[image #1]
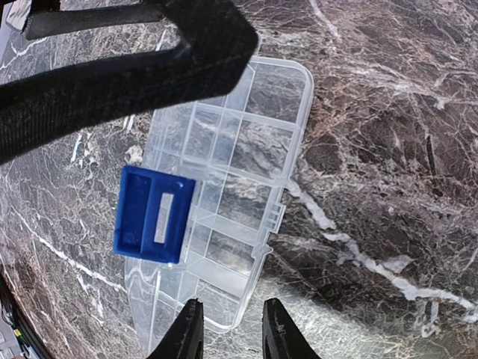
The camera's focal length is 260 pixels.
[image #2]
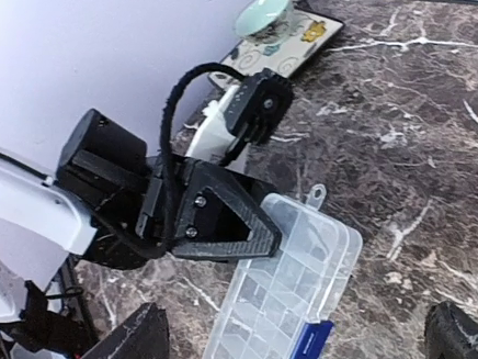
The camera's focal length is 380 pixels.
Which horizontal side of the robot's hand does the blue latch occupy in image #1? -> left
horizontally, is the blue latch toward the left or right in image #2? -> right
